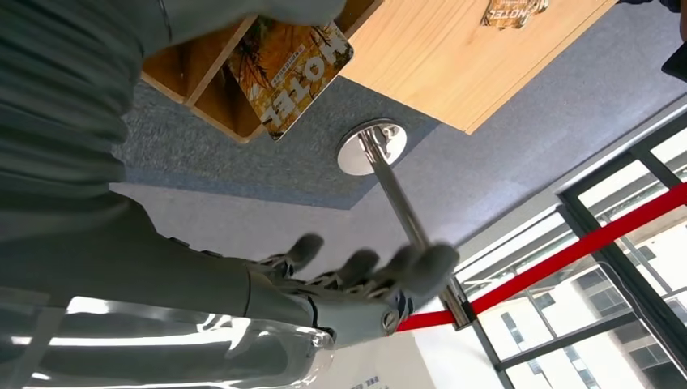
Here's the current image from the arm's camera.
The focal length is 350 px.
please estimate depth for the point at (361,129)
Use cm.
142.0 centimeters
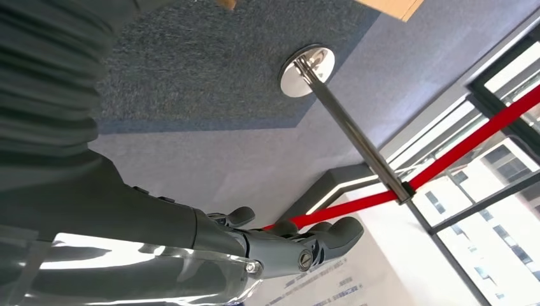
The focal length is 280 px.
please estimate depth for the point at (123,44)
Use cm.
95.9 centimeters
